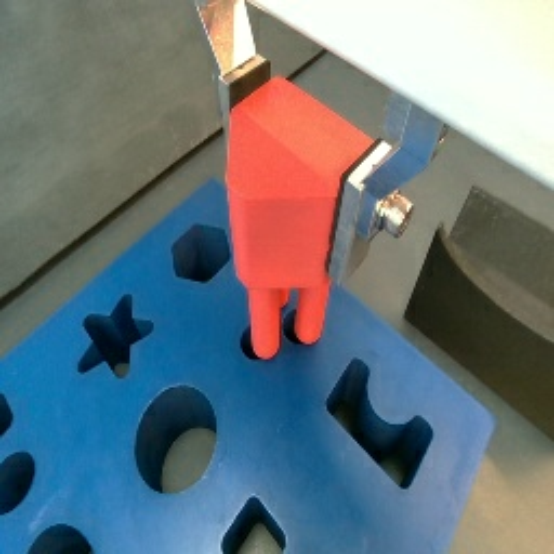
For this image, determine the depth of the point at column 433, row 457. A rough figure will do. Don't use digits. Seventeen centimetres
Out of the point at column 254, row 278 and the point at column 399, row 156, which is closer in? The point at column 399, row 156
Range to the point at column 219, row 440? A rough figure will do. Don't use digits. Seventeen centimetres
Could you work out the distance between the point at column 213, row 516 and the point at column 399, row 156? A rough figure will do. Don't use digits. Fourteen centimetres
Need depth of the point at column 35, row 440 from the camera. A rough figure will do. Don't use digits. Eighteen centimetres
